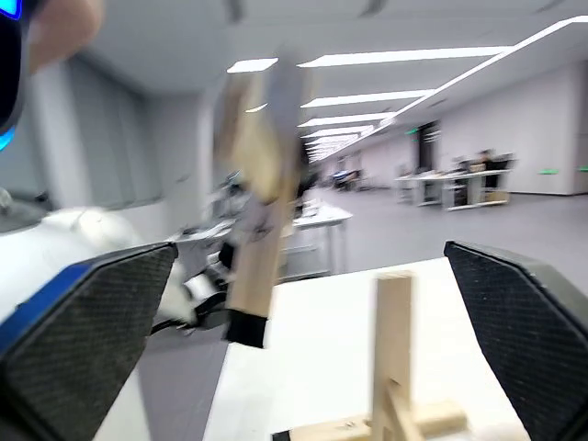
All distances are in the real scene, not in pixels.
| distance from the spot at [495, 259] to the spot at [507, 364] | 2.6 centimeters |
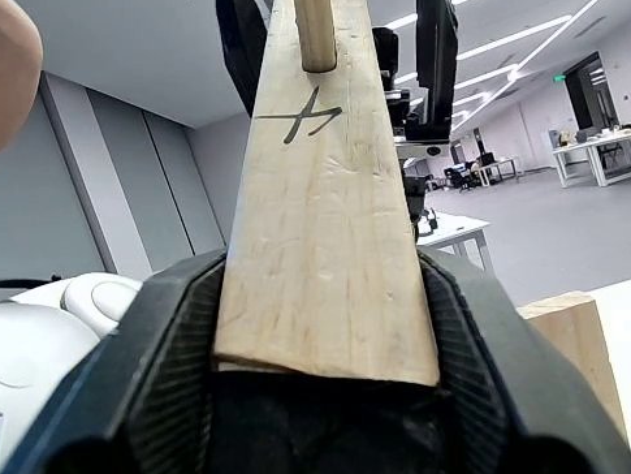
| distance from the spot at [420, 371] to the spot at [124, 322] | 5.1 centimeters |
